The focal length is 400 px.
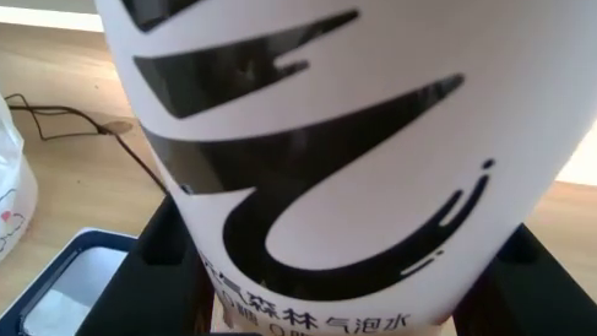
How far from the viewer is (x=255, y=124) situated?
1.93 inches

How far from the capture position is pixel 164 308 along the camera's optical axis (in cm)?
7.1

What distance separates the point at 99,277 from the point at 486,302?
0.249 m

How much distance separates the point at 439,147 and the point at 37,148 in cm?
59.3

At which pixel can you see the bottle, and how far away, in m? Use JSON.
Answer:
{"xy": [348, 124], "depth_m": 0.047}

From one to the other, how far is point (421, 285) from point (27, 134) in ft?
2.041

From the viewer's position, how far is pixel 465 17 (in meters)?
0.040

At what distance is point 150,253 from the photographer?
3.29 inches

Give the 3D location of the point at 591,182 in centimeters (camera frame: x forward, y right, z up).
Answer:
(50.8, 37.4, -1.8)

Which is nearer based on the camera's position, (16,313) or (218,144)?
(218,144)

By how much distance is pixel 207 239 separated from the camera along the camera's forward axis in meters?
0.069

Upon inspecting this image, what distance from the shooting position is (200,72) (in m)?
0.047

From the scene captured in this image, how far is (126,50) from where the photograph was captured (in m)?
0.051

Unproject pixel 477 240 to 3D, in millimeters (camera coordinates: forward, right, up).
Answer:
(64, 29, -12)

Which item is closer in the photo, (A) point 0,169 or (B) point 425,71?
(B) point 425,71

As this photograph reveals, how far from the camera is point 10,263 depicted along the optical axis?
346mm

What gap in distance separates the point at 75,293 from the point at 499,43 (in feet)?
0.913

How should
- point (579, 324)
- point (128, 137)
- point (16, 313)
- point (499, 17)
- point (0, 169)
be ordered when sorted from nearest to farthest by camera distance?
1. point (499, 17)
2. point (579, 324)
3. point (16, 313)
4. point (0, 169)
5. point (128, 137)

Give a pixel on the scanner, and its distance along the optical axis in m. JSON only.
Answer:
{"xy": [66, 301], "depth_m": 0.244}
